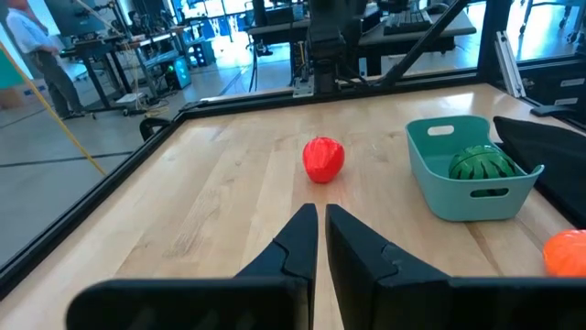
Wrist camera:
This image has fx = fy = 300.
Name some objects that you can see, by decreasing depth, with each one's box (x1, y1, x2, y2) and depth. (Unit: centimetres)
1. cardboard box: [0, 79, 50, 109]; 539.2 cm
2. black desk: [60, 37, 132, 113]; 386.4 cm
3. black desk: [248, 12, 476, 76]; 105.6 cm
4. teal plastic basket: [406, 116, 544, 222]; 41.5 cm
5. orange plastic object: [302, 137, 344, 183]; 40.1 cm
6. black cloth: [494, 116, 586, 229]; 36.1 cm
7. green watermelon toy: [449, 145, 518, 197]; 30.3 cm

